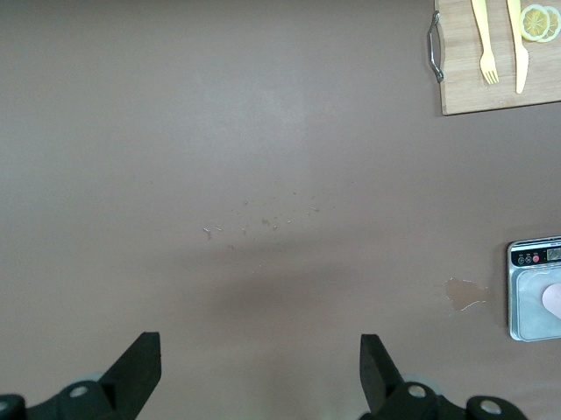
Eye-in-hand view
[request] Based on this photo, what's the distance between point (392,284) and point (320,132)? (in inches)
[reply] Around 12.8 inches.
[request] need distance point (92,293) to point (142,206)
(in inches)
[reply] Around 7.6 inches.
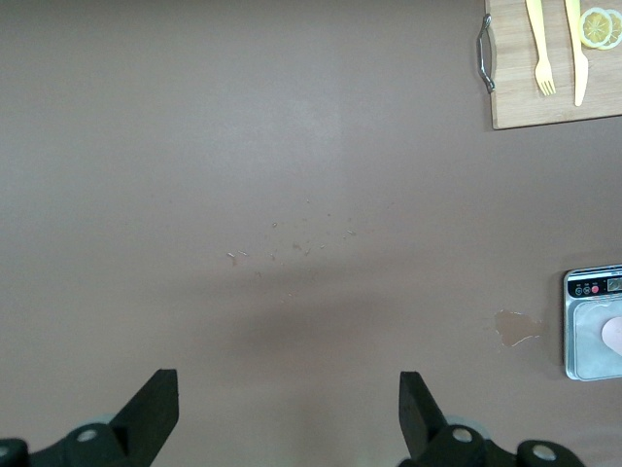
[request] Based on this photo, what's the distance between point (115,28) and point (121,297)? (in inches)
[reply] Around 16.7 inches.
[request] need distance point (338,370) to point (595,444)
(in inches)
[reply] Around 20.4 inches.
